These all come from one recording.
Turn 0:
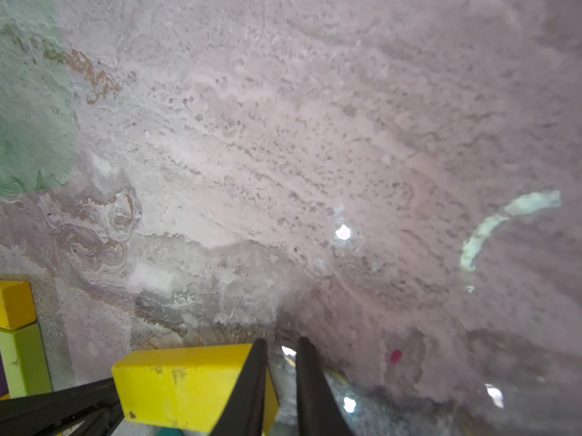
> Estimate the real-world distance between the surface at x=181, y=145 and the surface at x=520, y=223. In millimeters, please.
~122 mm
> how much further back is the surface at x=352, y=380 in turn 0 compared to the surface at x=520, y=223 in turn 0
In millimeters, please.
~24 mm
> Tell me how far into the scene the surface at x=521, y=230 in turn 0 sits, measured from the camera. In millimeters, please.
~69 mm
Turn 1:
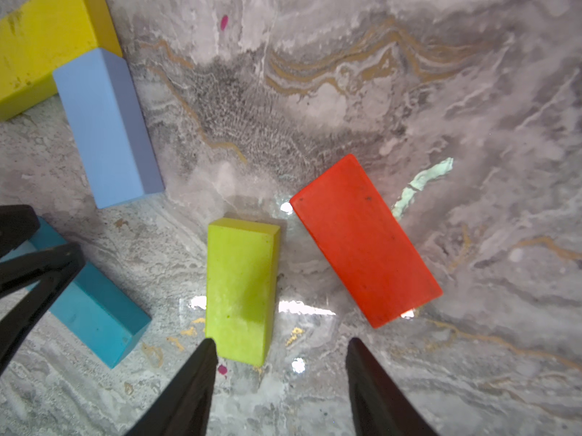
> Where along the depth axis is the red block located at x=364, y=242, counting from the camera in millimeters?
~96 mm
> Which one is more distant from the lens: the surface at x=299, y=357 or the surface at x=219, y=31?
the surface at x=299, y=357
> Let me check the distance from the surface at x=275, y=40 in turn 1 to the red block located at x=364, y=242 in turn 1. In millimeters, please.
~84 mm
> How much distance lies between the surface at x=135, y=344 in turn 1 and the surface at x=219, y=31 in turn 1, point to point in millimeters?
~158 mm
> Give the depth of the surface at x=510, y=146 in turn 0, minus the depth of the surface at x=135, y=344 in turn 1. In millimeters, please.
-69 mm
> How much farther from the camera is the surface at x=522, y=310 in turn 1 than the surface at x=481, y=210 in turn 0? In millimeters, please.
33 mm
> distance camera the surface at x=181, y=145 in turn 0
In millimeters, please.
~108 mm
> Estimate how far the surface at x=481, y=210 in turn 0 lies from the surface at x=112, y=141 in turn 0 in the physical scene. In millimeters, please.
~161 mm
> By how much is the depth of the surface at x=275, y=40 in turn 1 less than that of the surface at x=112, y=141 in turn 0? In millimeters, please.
24 mm
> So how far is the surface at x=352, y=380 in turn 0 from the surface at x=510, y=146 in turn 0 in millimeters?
~86 mm
